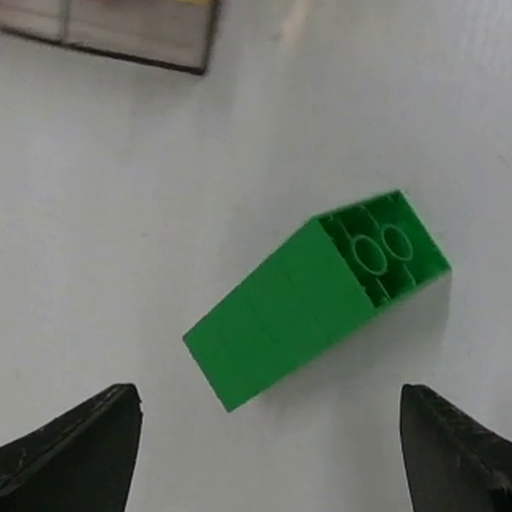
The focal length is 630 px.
<question>I'd like the distance from the camera to the green brick at pixel (357, 258).</question>
<answer>The depth is 17.4 cm.</answer>
<question>Does the direction the gripper faces take it within 4 cm of the green brick at pixel (357, 258)? True or false?</question>
<answer>true</answer>
